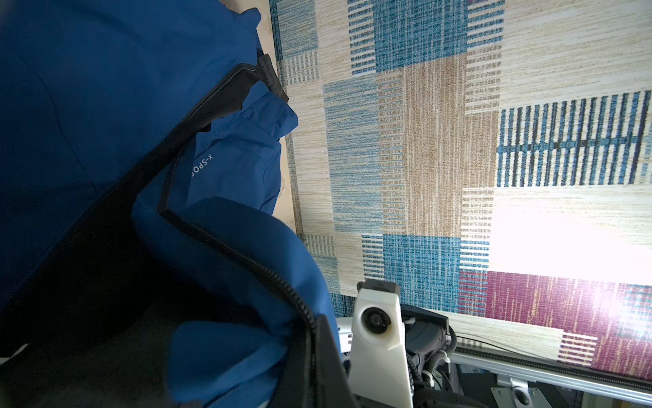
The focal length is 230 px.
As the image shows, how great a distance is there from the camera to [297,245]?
0.11 metres

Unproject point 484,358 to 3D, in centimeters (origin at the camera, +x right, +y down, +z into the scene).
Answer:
(46.2, 40.5, 61.5)

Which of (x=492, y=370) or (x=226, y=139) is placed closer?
(x=226, y=139)

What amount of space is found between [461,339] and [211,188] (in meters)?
0.76

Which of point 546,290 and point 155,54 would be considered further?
point 546,290

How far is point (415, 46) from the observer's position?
0.53 m

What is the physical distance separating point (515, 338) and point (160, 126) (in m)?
0.88

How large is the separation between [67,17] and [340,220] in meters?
0.62

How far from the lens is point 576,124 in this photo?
450mm

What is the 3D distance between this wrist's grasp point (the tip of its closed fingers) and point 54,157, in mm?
237

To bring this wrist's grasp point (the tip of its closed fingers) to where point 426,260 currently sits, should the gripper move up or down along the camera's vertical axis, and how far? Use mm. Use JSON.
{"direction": "down", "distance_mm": 112}

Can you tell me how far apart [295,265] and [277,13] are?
73.0cm

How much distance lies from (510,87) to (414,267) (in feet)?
1.47

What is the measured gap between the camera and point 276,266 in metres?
0.10

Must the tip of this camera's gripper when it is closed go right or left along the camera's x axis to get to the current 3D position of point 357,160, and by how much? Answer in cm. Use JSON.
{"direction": "right", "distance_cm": 12.3}

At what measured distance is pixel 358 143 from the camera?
0.62m

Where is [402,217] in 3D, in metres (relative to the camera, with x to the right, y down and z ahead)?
(0.243, 0.051, 0.623)

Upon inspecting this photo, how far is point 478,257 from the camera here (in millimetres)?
575

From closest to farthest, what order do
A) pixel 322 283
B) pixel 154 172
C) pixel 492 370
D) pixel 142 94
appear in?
pixel 322 283
pixel 142 94
pixel 154 172
pixel 492 370

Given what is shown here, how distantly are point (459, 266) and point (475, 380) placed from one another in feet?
1.10

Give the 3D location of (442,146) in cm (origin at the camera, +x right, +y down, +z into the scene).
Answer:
(31.1, -11.5, 54.8)

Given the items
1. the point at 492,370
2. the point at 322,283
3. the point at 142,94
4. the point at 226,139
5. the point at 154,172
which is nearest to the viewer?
the point at 322,283

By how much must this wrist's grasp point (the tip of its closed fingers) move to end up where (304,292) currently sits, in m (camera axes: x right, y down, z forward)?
(-0.003, -0.013, 0.003)

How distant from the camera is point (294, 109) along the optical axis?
0.67m

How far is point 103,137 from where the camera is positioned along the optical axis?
21.0cm

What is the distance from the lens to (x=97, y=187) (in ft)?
0.71

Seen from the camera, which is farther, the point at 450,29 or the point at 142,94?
the point at 450,29
